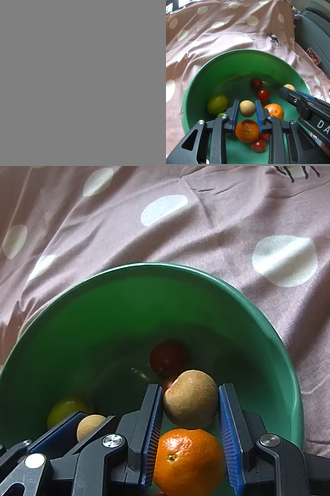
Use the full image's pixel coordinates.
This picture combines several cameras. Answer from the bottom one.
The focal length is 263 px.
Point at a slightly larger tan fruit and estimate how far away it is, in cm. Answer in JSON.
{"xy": [191, 406], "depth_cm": 10.8}
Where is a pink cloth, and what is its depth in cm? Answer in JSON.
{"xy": [320, 211], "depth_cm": 25.8}
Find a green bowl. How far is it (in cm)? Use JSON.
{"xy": [150, 267], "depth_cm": 16.0}
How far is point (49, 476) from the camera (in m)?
0.063
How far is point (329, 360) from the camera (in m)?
0.173
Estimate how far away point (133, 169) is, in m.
0.386
